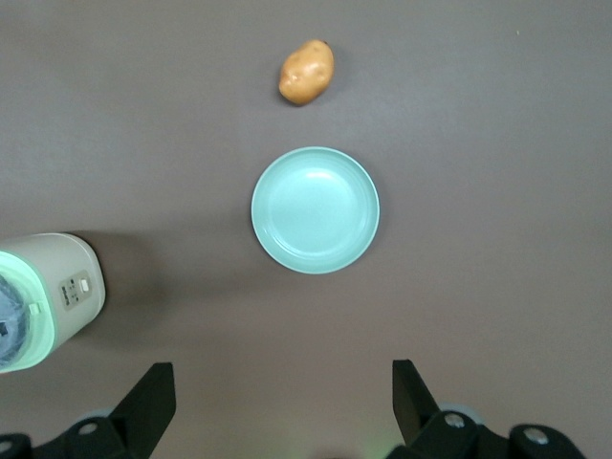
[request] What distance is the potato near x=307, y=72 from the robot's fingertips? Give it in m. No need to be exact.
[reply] Measured at the fingertips, my distance to the potato near x=307, y=72 is 0.45m.
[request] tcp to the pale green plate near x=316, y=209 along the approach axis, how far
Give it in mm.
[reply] Measured along the approach axis, the fingertips are short of the pale green plate near x=316, y=209 by 439mm.
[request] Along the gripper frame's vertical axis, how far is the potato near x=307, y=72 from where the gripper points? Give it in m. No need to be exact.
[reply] The TCP, moving up or down in the end effector's frame to center on the potato near x=307, y=72, needs to go 0.22m up.
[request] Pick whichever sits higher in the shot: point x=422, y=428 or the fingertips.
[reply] In the shot, the fingertips appear higher than point x=422, y=428.
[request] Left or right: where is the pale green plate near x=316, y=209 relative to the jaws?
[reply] For alignment with the pale green plate near x=316, y=209, the direction of travel is right.
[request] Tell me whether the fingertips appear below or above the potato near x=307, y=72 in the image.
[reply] The fingertips appear below the potato near x=307, y=72 in the image.
